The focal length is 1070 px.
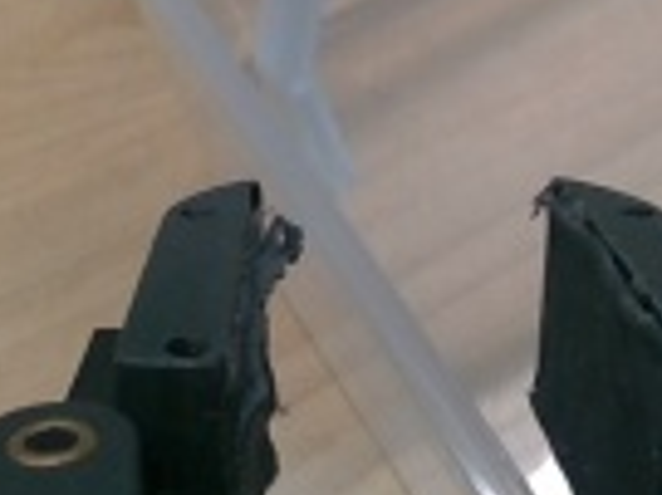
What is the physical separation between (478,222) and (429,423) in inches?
1.84

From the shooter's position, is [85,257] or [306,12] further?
[306,12]

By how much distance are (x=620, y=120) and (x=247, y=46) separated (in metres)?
0.091

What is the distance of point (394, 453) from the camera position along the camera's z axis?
0.212 m

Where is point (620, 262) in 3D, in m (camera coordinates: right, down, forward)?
(0.024, 0.001, 0.091)

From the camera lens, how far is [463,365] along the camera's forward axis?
0.717 ft

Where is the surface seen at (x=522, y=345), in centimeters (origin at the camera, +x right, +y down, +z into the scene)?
(3.9, 2.0, 22.0)

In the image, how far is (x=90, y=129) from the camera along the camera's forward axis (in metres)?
0.256

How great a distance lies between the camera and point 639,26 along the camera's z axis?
25.5cm

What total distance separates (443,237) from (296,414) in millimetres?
50

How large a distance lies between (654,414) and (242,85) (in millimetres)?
183

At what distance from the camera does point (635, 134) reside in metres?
0.241

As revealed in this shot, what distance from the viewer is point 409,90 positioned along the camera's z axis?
25.2cm

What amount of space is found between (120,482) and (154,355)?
0.012m

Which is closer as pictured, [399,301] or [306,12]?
[399,301]

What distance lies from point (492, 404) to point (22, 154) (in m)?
0.126

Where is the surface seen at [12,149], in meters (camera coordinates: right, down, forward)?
(-0.077, -0.024, 0.255)

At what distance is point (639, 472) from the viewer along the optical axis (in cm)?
8.3

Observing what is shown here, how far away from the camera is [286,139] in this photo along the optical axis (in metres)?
0.248

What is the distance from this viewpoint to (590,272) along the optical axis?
0.307ft
